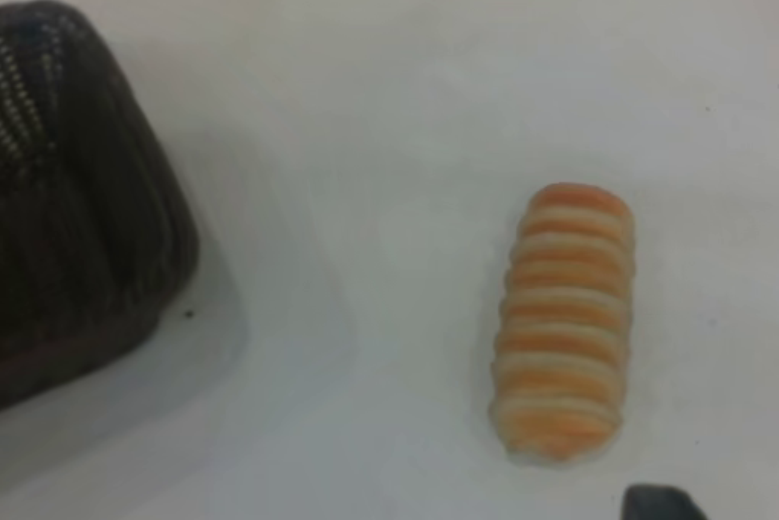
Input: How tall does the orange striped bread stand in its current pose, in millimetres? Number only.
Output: 40
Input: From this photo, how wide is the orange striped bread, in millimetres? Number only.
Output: 59
